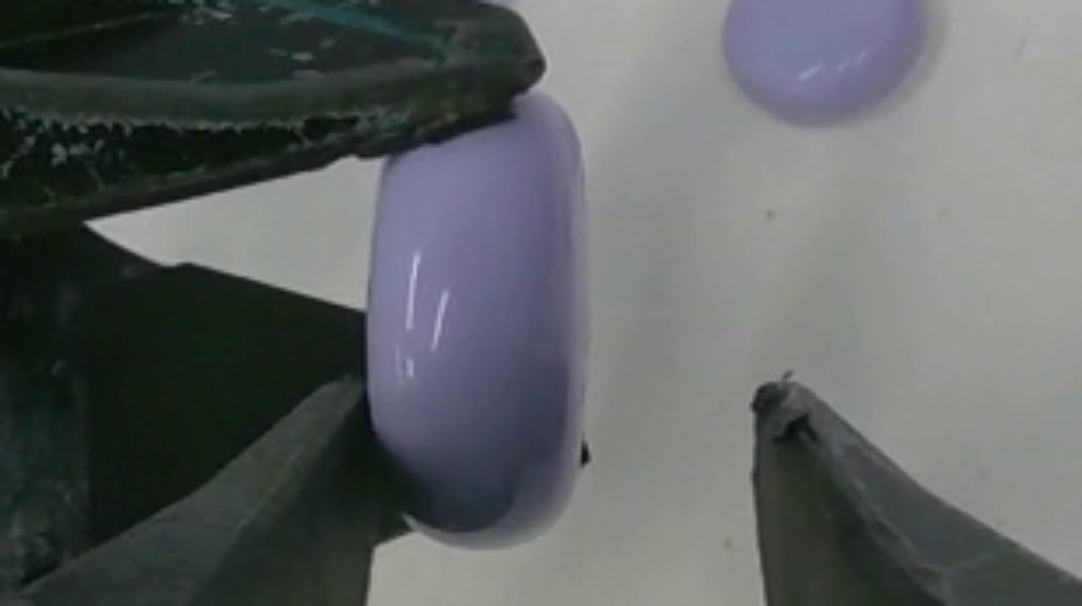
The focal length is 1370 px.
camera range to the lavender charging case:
0.13 metres.
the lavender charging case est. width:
0.02 metres.
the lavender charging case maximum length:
0.04 metres.
